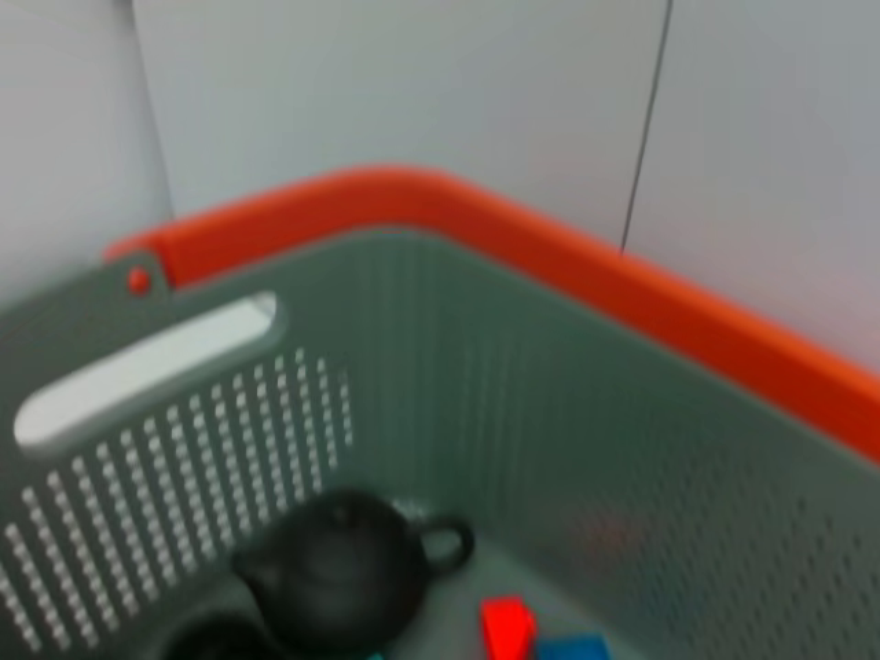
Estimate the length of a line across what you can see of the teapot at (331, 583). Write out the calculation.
Real size ≈ 7.9 cm
Opposite edges: (269, 629), (411, 525)
Size in pixels = √((411 - 269)² + (629 - 525)²) = 176 px
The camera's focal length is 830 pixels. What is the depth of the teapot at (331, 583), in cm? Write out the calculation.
Depth = focal length × real size / size in pixels = 830 × 7.9 / 176 = 37.3 cm
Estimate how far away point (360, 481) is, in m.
0.447
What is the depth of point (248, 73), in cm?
49.9
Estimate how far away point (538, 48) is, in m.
0.341
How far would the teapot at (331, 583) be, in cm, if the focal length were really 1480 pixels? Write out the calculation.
Depth = focal length × real size / size in pixels = 1480 × 7.9 / 176 = 66.4 cm
